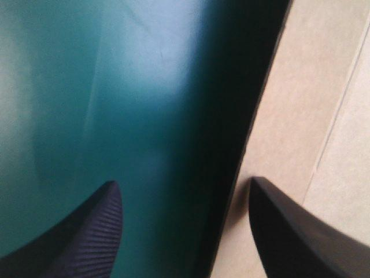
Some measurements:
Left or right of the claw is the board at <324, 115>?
It's right for the board at <324, 115>.
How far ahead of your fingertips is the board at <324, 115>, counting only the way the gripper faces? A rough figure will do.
That'd be 3 centimetres.
